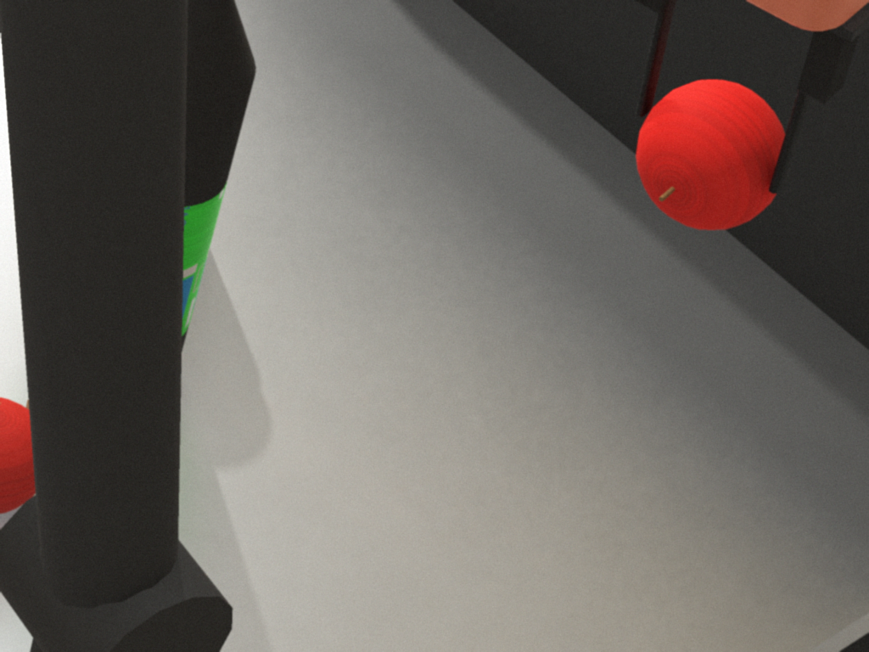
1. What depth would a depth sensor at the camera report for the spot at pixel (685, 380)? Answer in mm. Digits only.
1342
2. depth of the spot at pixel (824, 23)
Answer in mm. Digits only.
785
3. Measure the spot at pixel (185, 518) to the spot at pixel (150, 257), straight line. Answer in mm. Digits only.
493
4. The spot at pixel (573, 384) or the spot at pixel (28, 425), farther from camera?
spot at pixel (573, 384)
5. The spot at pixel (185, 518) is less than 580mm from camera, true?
No.
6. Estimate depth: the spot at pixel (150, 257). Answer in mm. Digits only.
629
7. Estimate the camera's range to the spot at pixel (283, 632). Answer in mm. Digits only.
1053
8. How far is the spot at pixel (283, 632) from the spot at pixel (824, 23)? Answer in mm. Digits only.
480
